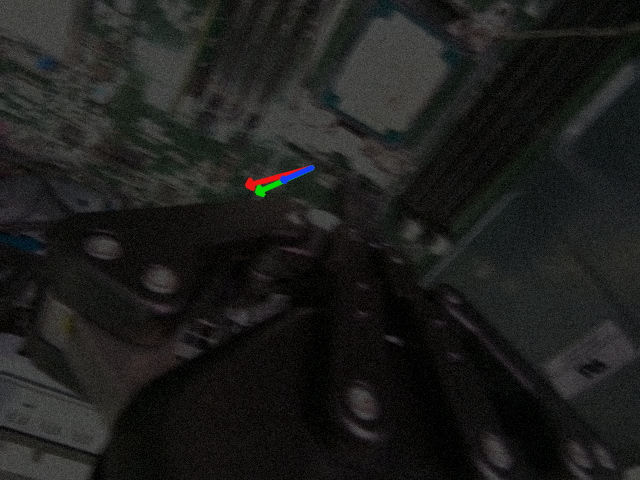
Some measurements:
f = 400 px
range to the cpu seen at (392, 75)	0.184 m
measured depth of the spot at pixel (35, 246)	0.256 m
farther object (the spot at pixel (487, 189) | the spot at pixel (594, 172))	The spot at pixel (487, 189)
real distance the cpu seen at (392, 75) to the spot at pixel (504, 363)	0.137 m
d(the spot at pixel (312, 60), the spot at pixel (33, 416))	0.254 m
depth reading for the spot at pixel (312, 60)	0.187 m
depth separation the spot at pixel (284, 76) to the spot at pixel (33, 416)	0.038 m
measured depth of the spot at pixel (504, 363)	0.100 m
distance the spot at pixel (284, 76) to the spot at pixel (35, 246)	0.199 m
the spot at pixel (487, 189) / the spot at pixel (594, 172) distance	0.054 m
